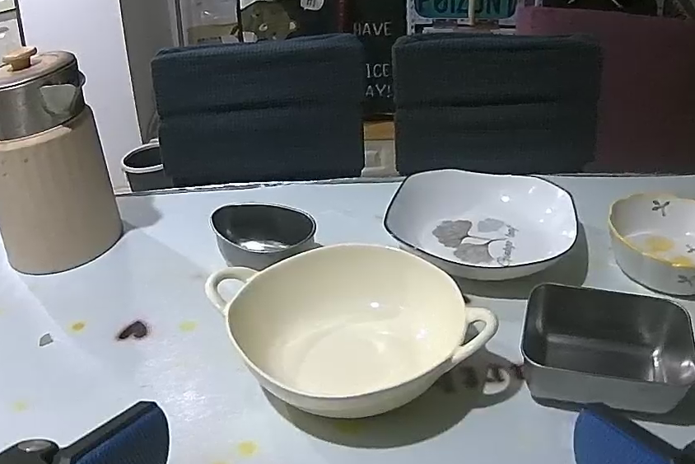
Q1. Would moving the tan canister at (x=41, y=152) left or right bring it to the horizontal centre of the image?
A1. Right.

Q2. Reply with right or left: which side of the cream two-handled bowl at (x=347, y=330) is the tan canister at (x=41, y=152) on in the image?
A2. Left.

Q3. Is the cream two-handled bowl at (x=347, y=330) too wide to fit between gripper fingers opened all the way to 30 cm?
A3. No.

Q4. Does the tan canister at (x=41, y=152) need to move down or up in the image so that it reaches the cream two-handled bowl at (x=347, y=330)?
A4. Down.

